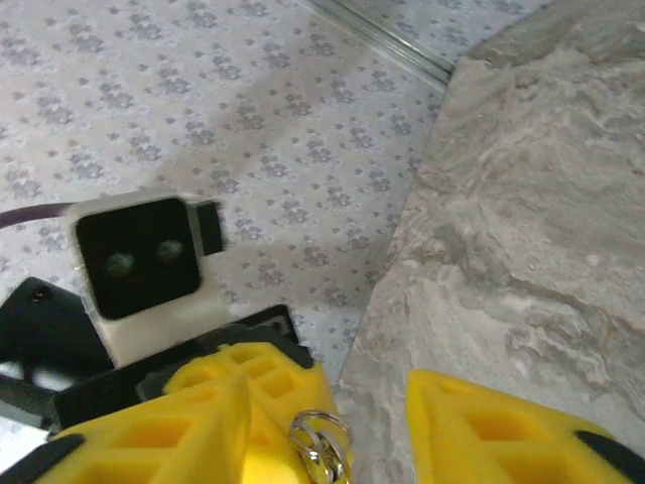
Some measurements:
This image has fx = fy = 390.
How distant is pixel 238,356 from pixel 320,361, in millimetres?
Somewhere around 614mm.
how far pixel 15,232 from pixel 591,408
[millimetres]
About 715mm.
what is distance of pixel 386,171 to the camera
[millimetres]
The camera is 746mm from pixel 386,171.
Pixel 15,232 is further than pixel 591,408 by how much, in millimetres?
Pixel 15,232 is farther by 264mm.
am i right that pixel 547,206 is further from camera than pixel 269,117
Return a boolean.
False
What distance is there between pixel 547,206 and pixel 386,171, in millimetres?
About 373mm, straight-line.
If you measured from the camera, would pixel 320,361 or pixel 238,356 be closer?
Pixel 238,356 is closest.
